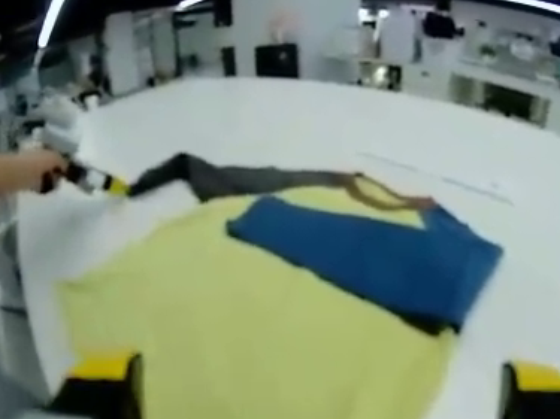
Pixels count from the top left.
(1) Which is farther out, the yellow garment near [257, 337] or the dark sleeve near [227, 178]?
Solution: dark sleeve
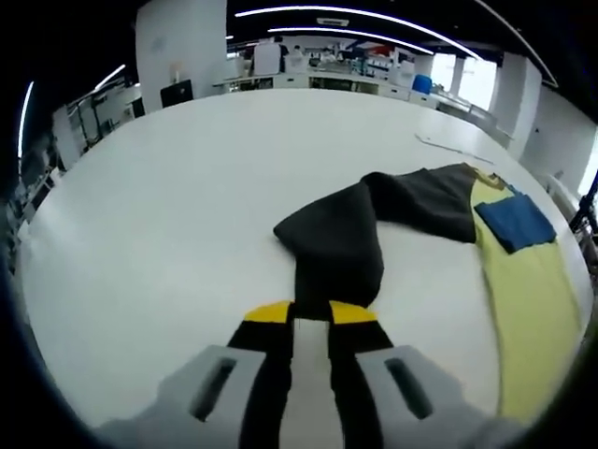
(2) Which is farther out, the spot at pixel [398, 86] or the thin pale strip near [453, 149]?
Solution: spot at pixel [398, 86]
